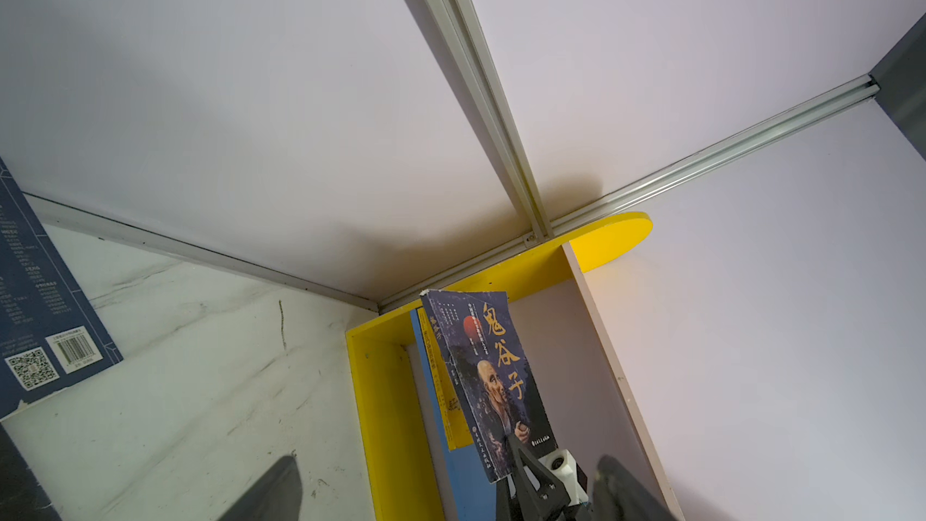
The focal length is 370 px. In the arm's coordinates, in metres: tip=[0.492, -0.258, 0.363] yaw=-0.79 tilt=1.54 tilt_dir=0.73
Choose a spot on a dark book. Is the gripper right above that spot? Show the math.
Dark book: pixel (485, 359)
Where the gripper would land: below the image
Offset right in the image ≈ 0.216 m
Offset up in the image ≈ 0.282 m
Image right, in the arm's axes = (cos(yaw), sin(yaw)) = (cos(-0.79), sin(-0.79)) = (0.704, -0.710)
Image up, in the arm's axes = (-sin(yaw), cos(yaw)) = (0.710, 0.704)
Move = offset right · image right + offset up · image up = 0.216 · (0.704, -0.710) + 0.282 · (0.710, 0.704) = (0.352, 0.045) m
New position = tip + move = (0.492, -0.258) + (0.352, 0.045) = (0.844, -0.213) m
Distance to move = √(0.352² + 0.045²) = 0.355 m
Lined up (within 0.02 m)? 0.355 ≥ 0.02, so no
